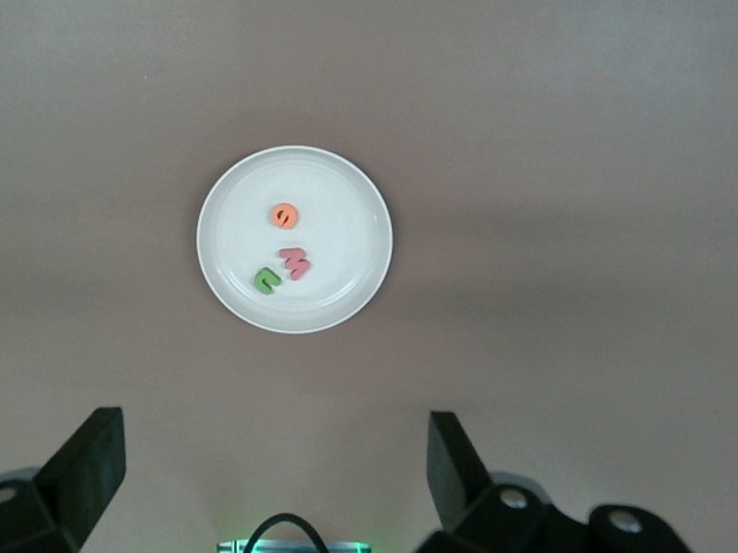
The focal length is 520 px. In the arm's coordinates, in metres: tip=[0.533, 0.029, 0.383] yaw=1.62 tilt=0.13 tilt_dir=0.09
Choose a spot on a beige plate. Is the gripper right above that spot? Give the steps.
Beige plate: pixel (345, 198)
Where the gripper would land: (298, 203)
Error right in the image ≈ 0.048 m
Error up in the image ≈ 0.006 m
Image right, in the arm's axes = (cos(yaw), sin(yaw)) = (cos(1.62), sin(1.62)) = (-0.049, 0.999)
Image up, in the arm's axes = (-sin(yaw), cos(yaw)) = (-0.999, -0.049)
Move = error right · image right + error up · image up = 0.048 · (-0.049, 0.999) + 0.006 · (-0.999, -0.049) = (-0.008, 0.048) m
Goal = tip + move = (0.533, 0.029) + (-0.008, 0.048) = (0.525, 0.077) m
Distance to move = √((-0.008)² + 0.048²) = 0.049 m
Lined up (within 0.02 m)? 0.049 ≥ 0.02, so no
